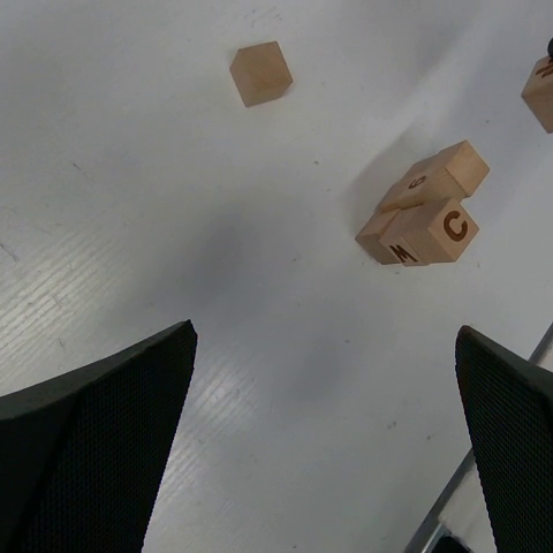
How far does the hand need to go straight ahead to be even with the block @ (258, 68)? -> 22.0 cm.
how far is the block @ (258, 68) off the gripper centerline, left or right? -> 5.2 cm to the left.
